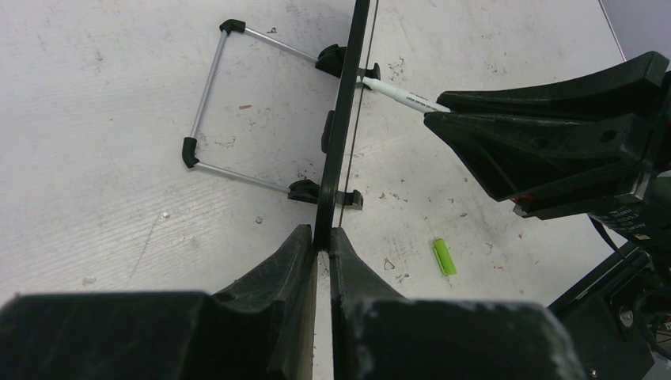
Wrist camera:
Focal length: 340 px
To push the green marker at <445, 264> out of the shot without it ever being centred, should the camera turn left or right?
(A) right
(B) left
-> (B) left
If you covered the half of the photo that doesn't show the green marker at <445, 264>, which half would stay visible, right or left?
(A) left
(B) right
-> (B) right
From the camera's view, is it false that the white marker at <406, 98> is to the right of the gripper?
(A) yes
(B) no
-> (B) no
